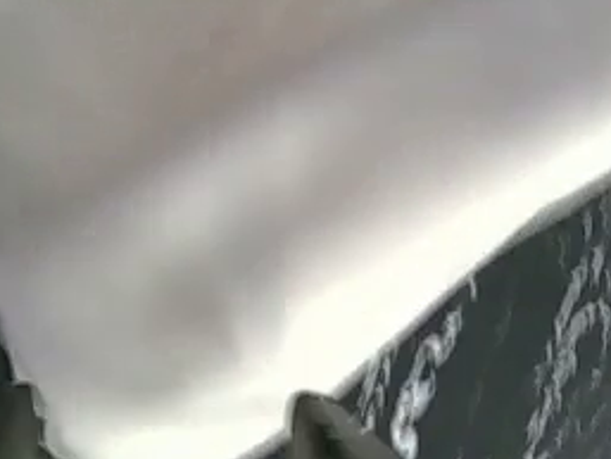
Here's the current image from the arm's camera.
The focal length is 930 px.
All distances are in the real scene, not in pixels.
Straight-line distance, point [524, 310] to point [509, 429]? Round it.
Approx. 4 inches
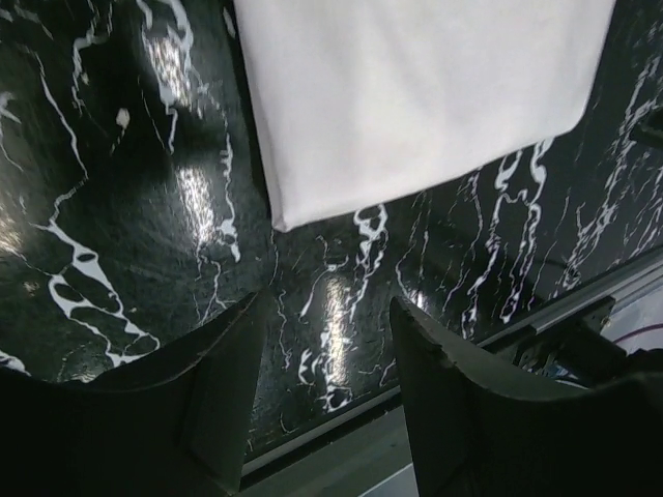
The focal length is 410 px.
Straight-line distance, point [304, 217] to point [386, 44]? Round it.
Approx. 3 inches
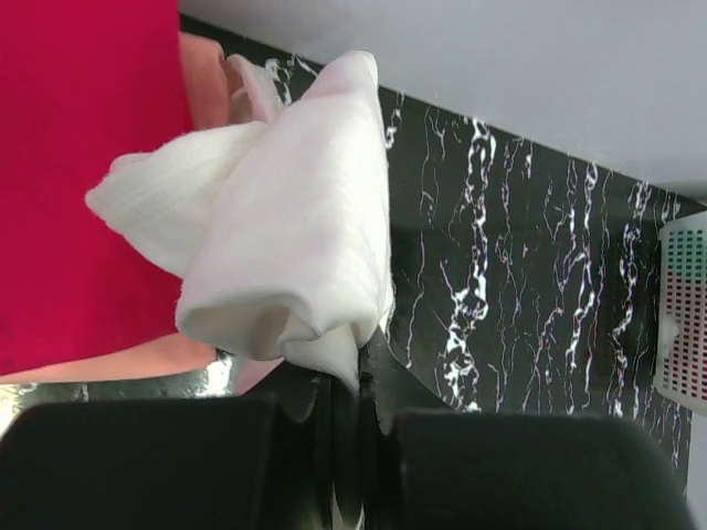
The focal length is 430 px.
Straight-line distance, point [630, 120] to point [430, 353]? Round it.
Approx. 12 inches
